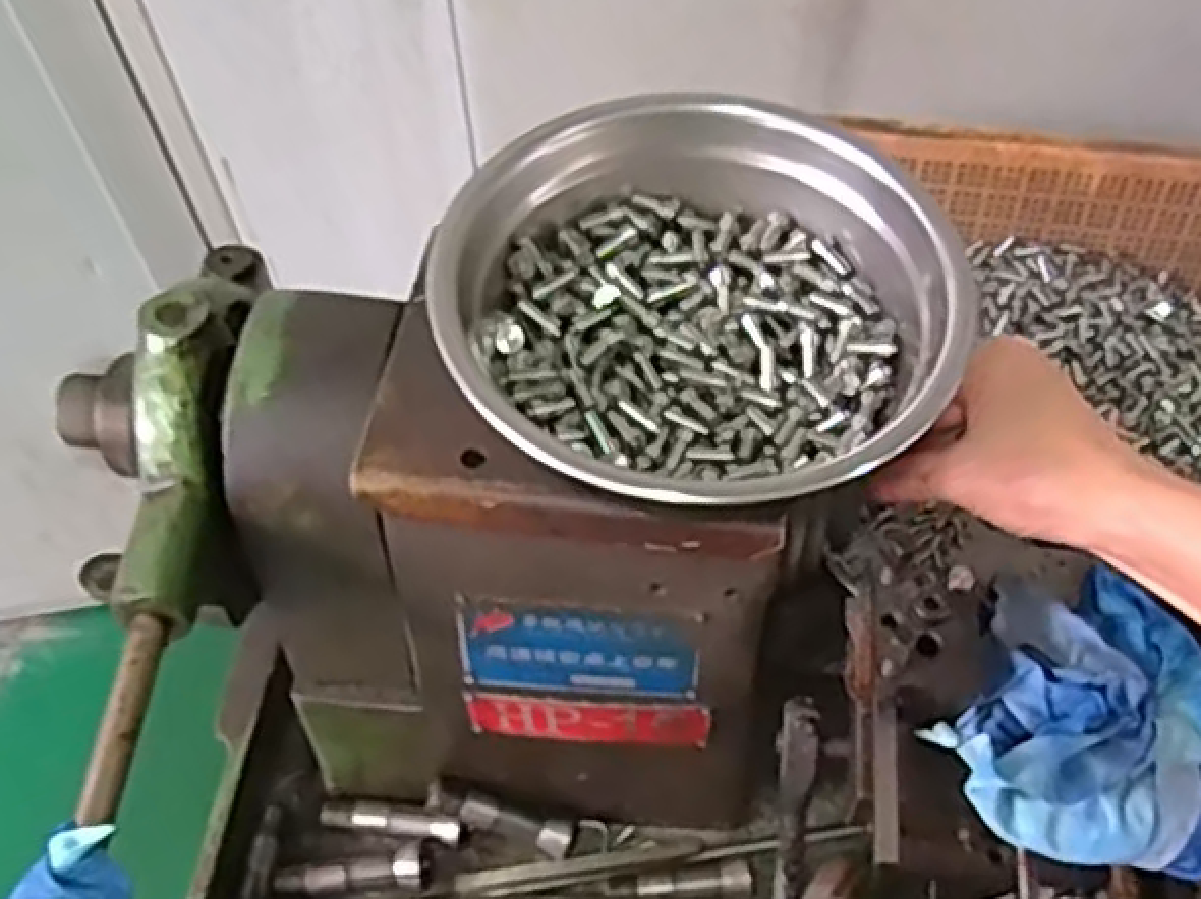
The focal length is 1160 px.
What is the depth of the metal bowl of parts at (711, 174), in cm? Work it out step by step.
Opposite edges: (423, 300), (975, 300)
True size ~ 18.7 cm
Size in the image = 975 - 423 = 552 px
Depth = focal length * true size / size in the image = 1160 * 18.7 / 552 = 39.3 cm
